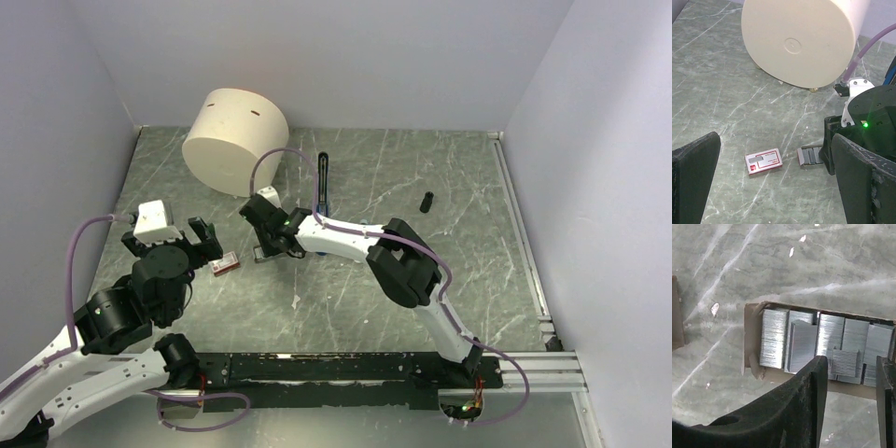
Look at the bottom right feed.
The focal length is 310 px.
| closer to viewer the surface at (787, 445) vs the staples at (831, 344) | surface at (787, 445) |
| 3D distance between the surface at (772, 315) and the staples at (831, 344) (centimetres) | 3.3 |
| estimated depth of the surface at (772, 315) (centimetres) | 16.1 |
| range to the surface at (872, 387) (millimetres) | 163 |
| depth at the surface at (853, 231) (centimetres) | 14.6 |
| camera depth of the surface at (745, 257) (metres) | 0.166 |
